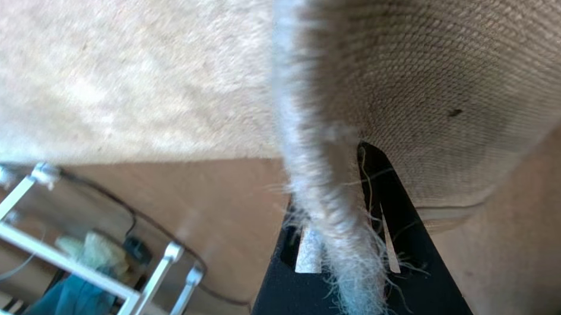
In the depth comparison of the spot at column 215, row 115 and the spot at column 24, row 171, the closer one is the spot at column 215, row 115.
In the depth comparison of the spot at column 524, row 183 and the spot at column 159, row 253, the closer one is the spot at column 524, row 183.
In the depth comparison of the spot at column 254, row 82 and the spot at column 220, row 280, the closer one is the spot at column 254, row 82.
